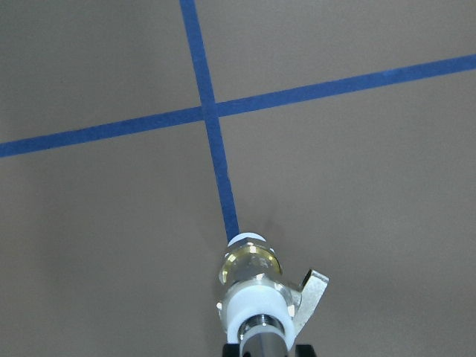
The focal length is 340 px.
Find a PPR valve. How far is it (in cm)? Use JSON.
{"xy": [263, 309], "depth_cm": 16.7}
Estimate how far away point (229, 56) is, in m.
0.236
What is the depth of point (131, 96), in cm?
24.2
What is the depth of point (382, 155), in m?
0.244
